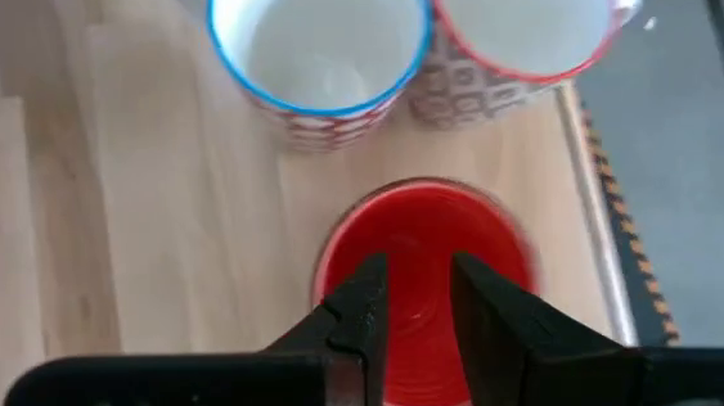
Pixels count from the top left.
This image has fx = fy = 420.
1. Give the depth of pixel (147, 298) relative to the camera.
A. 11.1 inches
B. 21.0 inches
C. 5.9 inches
A
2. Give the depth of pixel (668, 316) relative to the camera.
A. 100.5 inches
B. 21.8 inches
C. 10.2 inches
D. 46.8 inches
D
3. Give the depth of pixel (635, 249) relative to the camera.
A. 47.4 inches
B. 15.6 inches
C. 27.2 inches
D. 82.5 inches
A
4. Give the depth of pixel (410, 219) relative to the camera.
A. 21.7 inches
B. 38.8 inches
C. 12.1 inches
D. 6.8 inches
D
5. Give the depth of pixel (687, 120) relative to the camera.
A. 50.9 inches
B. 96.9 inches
A
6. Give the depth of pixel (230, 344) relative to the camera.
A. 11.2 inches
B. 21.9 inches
A
